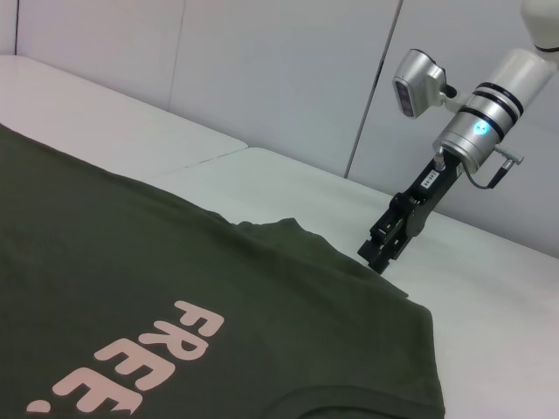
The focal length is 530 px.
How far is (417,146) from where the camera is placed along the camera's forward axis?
0.851 metres

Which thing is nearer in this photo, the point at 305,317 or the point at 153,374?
the point at 153,374

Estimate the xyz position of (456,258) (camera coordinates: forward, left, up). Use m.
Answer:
(0.703, -0.240, -0.060)

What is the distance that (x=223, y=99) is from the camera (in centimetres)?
97.1

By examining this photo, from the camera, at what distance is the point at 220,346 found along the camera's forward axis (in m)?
0.418

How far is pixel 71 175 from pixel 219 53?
414mm

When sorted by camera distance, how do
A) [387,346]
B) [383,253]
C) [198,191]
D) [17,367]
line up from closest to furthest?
1. [17,367]
2. [387,346]
3. [383,253]
4. [198,191]

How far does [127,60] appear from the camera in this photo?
40.39 inches

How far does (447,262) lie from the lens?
27.05 inches

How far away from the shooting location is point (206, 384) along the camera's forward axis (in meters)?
0.376

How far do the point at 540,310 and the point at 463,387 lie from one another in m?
0.228

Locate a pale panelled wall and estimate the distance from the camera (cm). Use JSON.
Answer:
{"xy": [288, 78], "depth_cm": 90.8}

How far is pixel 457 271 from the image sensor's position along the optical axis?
0.667 meters

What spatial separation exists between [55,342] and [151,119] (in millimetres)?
631

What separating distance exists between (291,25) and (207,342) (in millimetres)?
624

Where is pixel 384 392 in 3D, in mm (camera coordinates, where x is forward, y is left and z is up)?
(412, -85, -138)

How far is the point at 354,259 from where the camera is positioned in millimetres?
623

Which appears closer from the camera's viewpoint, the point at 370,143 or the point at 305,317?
the point at 305,317
